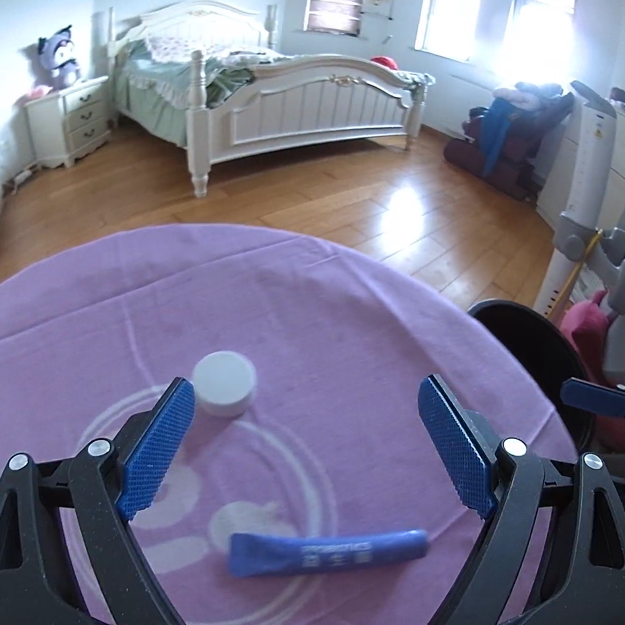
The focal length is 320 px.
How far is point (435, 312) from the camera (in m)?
0.236
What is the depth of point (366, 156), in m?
1.984
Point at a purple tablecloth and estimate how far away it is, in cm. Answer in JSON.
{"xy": [301, 307], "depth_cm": 22.7}
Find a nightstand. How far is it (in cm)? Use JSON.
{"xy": [70, 118], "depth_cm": 154.7}
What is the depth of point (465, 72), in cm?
224.0
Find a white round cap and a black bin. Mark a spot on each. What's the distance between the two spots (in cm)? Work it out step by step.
White round cap: at (225, 383), depth: about 16.7 cm
Black bin: at (531, 364), depth: about 42.7 cm
Gap across the image: about 43.7 cm
Depth gap = 42.7 - 16.7 = 26.0 cm
Total distance = sqrt(gap across the image^2 + depth gap^2) = sqrt(43.7^2 + 26.0^2) = 50.8 cm
